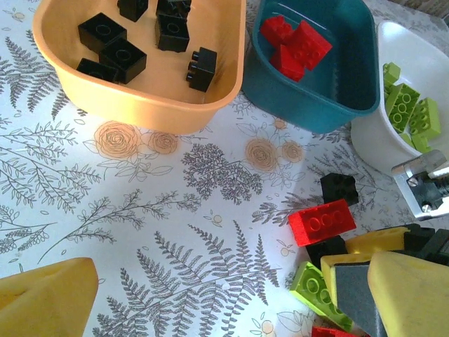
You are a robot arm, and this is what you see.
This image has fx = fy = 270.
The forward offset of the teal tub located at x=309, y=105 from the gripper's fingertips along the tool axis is 0.22 metres.
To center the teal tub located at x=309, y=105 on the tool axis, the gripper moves 0.08 metres to the right and 0.01 metres up.
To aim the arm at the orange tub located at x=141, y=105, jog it 0.07 metres to the left and 0.02 metres up.
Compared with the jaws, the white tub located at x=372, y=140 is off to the right.
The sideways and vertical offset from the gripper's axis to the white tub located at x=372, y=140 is 0.17 metres to the right and 0.04 metres down.
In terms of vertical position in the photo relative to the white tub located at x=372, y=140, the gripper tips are further down.
